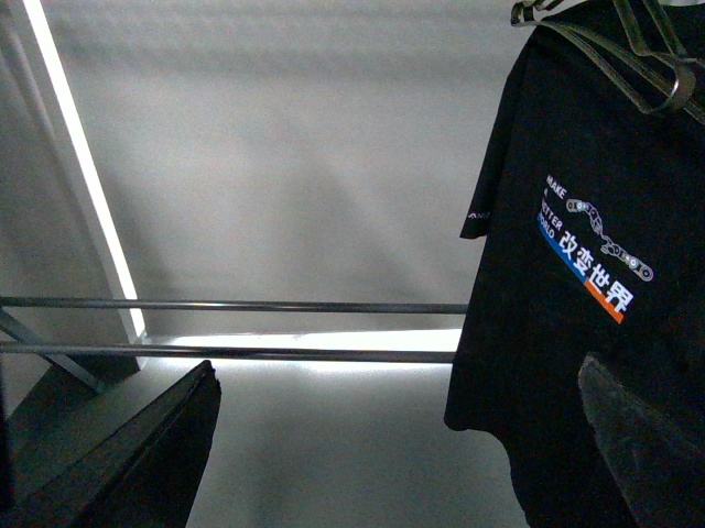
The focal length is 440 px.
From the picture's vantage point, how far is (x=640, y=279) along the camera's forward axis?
0.446 metres

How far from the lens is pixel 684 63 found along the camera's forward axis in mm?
307

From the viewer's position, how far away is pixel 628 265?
463mm

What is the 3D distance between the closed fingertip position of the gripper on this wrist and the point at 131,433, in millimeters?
53

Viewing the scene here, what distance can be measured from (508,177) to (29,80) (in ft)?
4.221

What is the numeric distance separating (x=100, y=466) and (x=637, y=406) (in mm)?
93

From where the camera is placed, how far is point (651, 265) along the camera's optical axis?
428 millimetres

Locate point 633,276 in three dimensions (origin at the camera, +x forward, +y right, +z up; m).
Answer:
(0.457, 0.295, -0.008)

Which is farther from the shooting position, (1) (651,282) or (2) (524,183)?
(2) (524,183)

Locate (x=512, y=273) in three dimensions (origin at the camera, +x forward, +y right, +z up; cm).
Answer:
(69.8, 25.5, -0.6)

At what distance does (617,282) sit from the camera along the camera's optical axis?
1.586ft

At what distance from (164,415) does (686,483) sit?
8.7cm

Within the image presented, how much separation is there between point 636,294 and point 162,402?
499mm

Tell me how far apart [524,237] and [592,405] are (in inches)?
24.12

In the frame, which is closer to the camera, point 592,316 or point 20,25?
point 592,316

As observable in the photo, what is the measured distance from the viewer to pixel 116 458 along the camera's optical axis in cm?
6.8

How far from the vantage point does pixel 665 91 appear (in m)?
0.327

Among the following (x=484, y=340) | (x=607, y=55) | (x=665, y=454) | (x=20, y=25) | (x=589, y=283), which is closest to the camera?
(x=665, y=454)

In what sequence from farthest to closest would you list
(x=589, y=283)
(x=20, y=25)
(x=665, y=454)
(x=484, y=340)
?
(x=20, y=25)
(x=484, y=340)
(x=589, y=283)
(x=665, y=454)

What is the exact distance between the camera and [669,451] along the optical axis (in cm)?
7.1

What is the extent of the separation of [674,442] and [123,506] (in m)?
0.088

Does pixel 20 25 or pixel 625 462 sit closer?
pixel 625 462

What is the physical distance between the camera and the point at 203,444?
0.090 metres

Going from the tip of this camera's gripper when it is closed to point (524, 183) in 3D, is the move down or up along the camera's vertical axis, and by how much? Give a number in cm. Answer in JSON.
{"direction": "up", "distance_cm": 14.7}

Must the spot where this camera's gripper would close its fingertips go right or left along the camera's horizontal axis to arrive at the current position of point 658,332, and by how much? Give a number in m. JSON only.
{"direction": "right", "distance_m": 0.287}

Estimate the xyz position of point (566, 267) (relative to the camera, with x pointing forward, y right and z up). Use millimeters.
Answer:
(577, 282, 2)

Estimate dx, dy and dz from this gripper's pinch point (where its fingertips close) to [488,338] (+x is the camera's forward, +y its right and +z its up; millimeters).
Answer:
(682, 234, -101)
